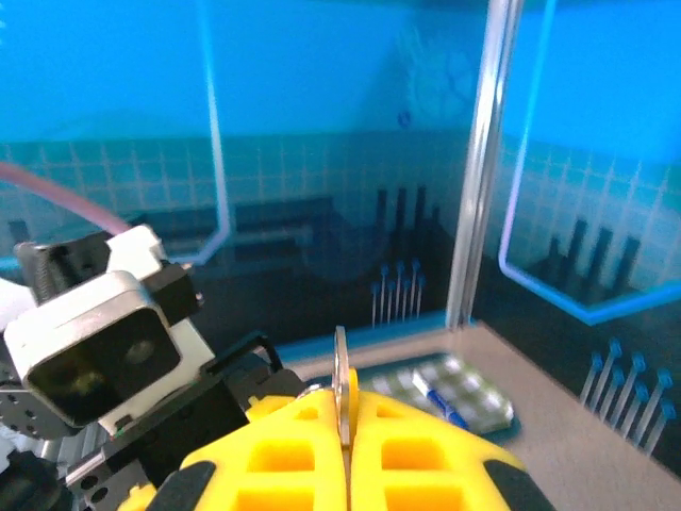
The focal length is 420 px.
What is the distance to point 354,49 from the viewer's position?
665 millimetres

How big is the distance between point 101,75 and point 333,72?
33.4cm

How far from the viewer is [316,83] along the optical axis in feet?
2.177

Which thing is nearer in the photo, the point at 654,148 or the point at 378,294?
the point at 654,148

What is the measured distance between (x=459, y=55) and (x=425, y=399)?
0.600 meters

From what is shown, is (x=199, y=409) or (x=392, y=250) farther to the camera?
(x=392, y=250)

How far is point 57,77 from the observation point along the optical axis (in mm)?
537

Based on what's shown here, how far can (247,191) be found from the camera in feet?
2.256

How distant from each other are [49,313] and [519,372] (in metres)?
0.785

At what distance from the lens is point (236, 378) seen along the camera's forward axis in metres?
0.176

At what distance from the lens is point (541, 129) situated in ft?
2.334

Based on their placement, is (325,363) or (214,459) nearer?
(214,459)

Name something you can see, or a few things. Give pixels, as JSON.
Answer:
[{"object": "small yellow-orange keyring", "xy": [352, 385]}]

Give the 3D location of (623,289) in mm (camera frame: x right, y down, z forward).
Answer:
(415, 43, 610)

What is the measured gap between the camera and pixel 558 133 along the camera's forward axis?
0.682 m

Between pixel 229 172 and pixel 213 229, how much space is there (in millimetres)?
98

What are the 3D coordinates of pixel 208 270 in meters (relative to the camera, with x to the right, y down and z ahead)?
(-0.230, 0.019, 0.715)

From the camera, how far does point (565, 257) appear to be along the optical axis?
697 millimetres
